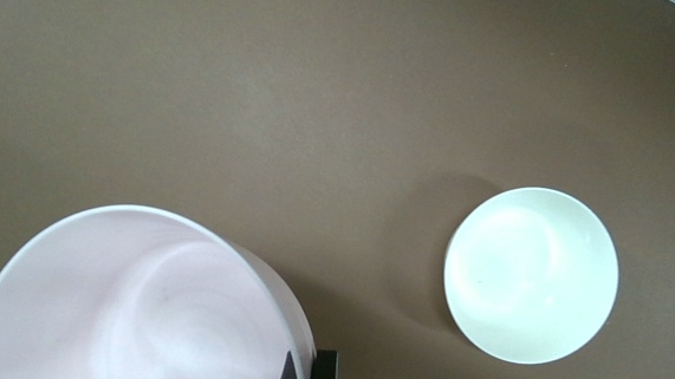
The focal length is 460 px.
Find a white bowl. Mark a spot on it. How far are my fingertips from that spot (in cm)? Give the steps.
Where the fingertips would meet: pixel (311, 377), depth ≈ 16.4 cm
White bowl: pixel (530, 261), depth ≈ 33.4 cm
Forward = object depth − fingertip depth = 33.4 − 16.4 = 17.0 cm
Right of the fingertips ≈ 14.9 cm
Down from the fingertips ≈ -2.1 cm
Distance = √(forward² + right² + down²) = √(17.0² + 14.9² + (-2.1)²) = 22.7 cm
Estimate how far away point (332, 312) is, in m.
0.34
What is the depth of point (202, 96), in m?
0.34
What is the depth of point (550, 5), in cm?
35.0
